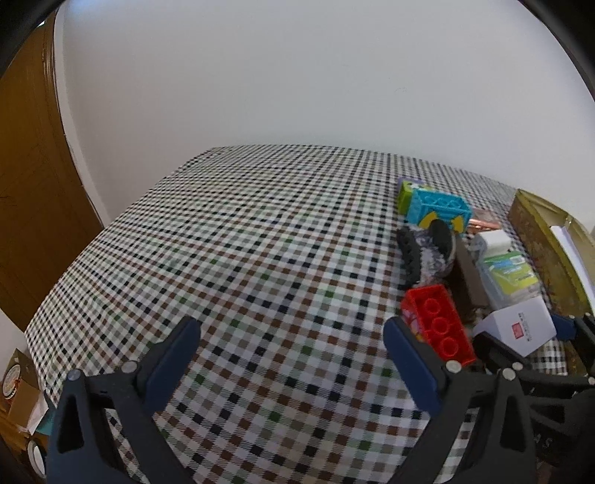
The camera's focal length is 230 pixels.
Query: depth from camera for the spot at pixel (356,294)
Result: 16.6cm
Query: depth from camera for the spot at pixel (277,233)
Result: 22.7cm
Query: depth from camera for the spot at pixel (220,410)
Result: 10.8cm
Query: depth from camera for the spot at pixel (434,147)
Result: 35.2cm
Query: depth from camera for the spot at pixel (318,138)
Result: 42.6cm
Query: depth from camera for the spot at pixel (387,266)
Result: 18.4cm
